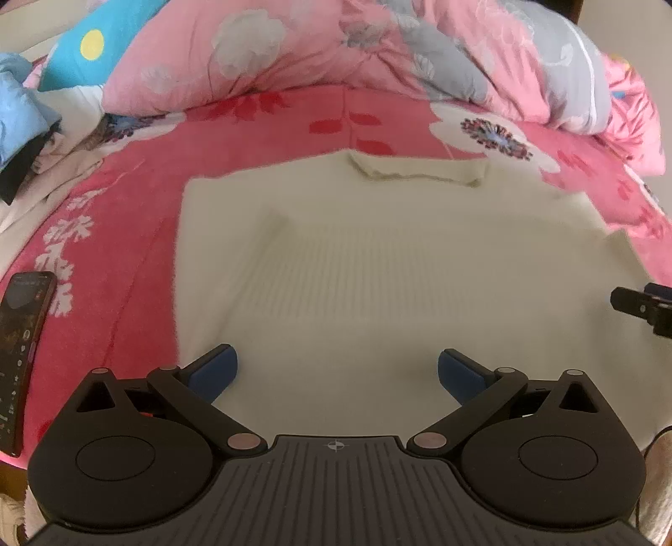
Input: Determine whether point (355, 22) is positioned farther from the camera than the cream ribbed sweater located at (378, 269). (Y/N)
Output: Y.
Input: how far is the cream ribbed sweater located at (378, 269) from point (179, 234) in real life
Output: ~5.6 in
Input: Need depth of point (206, 257) from the camera.
Output: 7.5 in or so.
